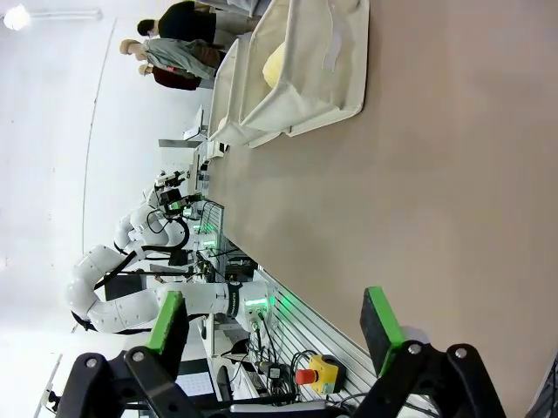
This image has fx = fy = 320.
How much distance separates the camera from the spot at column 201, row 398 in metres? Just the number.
1.14
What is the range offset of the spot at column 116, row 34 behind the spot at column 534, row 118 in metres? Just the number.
3.99
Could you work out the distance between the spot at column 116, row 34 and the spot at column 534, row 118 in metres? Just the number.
5.78
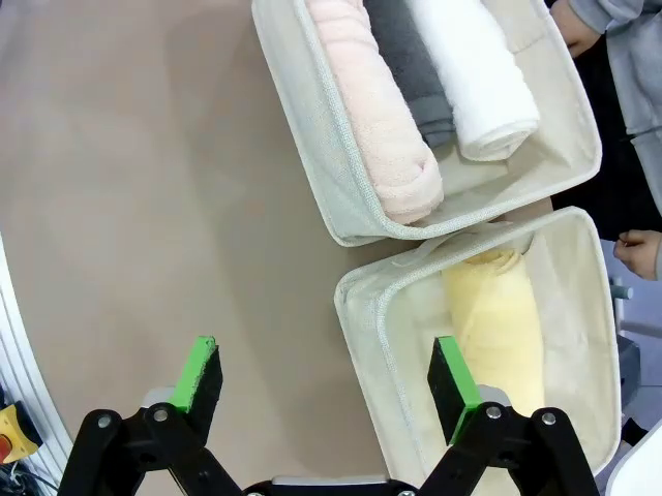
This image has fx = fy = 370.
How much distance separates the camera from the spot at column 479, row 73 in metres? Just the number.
0.24
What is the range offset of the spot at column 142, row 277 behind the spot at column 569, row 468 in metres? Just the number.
0.24
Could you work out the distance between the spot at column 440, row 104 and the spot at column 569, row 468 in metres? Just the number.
0.29
